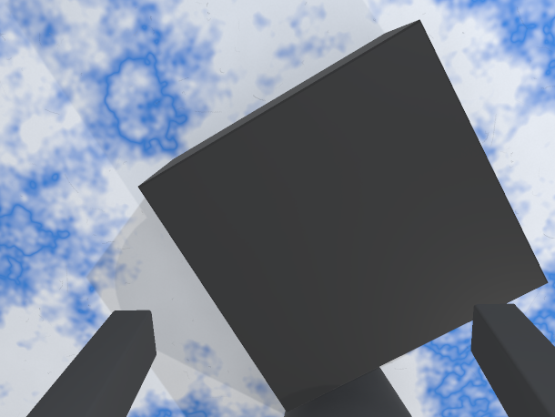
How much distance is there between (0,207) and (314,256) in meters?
0.168

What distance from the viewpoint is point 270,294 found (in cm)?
20.3

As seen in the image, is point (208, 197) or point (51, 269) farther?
point (51, 269)

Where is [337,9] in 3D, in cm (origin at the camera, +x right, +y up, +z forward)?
(2.7, 9.0, 23.8)

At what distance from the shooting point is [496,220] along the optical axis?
195mm

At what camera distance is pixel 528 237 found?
10.40 inches

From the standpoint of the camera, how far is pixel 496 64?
0.799 ft

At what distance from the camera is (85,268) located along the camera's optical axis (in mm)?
272

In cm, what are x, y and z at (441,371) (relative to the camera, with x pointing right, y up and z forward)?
(8.9, -8.8, 28.4)

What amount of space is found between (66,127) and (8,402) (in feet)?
0.524

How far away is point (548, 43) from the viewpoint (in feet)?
0.790

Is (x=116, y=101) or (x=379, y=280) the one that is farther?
(x=116, y=101)

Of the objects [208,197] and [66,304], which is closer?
[208,197]

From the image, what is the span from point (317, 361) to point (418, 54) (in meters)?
0.122

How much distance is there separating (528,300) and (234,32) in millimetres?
201

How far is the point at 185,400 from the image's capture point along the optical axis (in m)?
0.290

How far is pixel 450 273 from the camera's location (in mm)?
200
